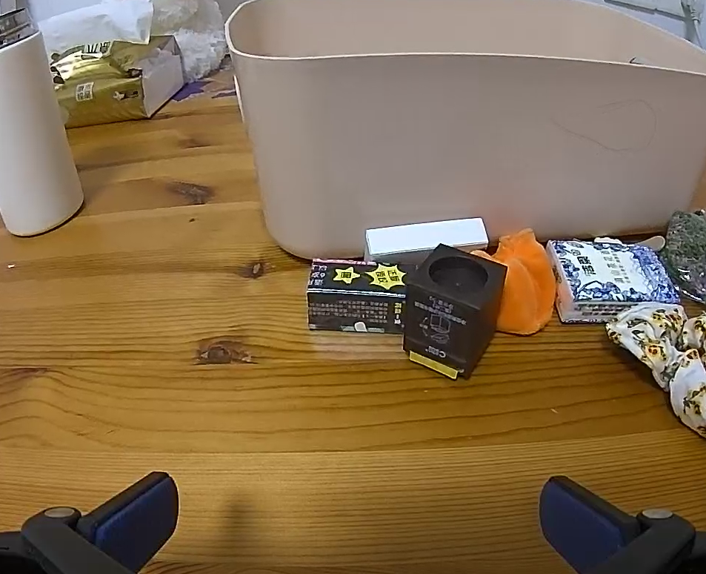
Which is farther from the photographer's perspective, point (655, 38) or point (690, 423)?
point (655, 38)

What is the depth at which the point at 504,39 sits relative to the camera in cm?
41.5

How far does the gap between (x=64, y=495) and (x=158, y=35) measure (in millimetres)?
511

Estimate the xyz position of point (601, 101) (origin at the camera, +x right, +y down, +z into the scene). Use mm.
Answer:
(123, -95, 245)

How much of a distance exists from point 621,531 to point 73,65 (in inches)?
23.97

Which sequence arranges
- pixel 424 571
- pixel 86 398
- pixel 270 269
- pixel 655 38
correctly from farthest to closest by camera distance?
pixel 655 38, pixel 270 269, pixel 86 398, pixel 424 571

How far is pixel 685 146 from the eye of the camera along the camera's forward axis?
273 millimetres

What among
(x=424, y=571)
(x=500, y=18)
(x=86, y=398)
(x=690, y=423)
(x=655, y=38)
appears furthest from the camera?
(x=500, y=18)

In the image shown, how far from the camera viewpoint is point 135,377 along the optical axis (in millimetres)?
247

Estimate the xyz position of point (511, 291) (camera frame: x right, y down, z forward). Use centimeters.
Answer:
(7.4, 0.1, 25.2)

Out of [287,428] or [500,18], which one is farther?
[500,18]

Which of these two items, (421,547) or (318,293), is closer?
(421,547)

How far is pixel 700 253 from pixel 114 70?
534mm

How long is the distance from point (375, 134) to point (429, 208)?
0.052 meters

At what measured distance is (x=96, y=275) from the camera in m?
0.313

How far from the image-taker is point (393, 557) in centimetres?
17.6

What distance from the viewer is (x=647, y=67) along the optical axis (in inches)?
9.19

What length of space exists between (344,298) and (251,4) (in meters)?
0.241

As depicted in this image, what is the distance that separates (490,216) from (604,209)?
0.074m

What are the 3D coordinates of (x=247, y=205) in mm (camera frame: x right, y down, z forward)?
(-70, -56, 364)

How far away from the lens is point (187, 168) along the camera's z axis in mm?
415

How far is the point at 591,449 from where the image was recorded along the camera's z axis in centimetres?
20.8

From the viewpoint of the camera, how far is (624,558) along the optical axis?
0.073 meters
